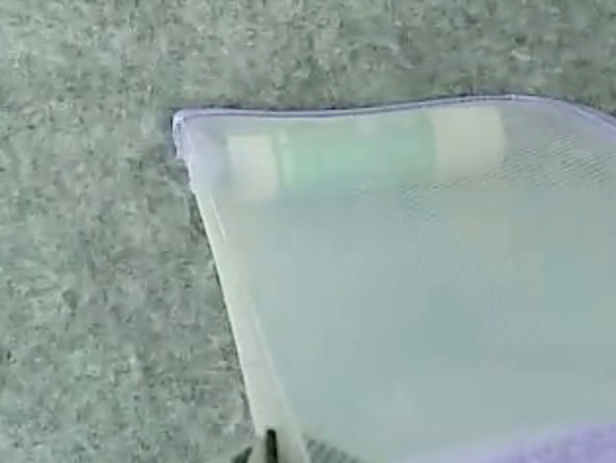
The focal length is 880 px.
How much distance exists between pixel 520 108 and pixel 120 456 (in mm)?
169

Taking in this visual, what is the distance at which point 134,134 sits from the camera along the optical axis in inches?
11.30

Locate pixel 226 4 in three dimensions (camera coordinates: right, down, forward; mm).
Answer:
(-26, -72, 296)

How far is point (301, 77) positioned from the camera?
0.962 feet

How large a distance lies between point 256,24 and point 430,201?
0.08 m

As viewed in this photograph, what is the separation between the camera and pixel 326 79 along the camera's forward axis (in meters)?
0.29

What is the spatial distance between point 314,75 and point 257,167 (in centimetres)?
3.8

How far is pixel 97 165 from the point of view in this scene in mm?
285

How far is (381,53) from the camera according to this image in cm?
29.6

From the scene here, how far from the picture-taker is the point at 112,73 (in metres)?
0.29

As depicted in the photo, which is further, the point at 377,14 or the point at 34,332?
the point at 377,14

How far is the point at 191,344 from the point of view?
277 mm

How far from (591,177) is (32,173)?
6.77 inches

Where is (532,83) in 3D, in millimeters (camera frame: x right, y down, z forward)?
(75, -49, 298)

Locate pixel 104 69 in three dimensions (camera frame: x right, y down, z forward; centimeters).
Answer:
(-6.4, -5.1, 29.0)

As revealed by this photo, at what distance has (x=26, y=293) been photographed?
0.28 metres

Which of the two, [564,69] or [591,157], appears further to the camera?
[564,69]

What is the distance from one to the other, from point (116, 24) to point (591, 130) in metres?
0.16

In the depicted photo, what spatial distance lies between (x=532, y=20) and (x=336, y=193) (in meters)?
0.10

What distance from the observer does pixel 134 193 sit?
0.28 metres
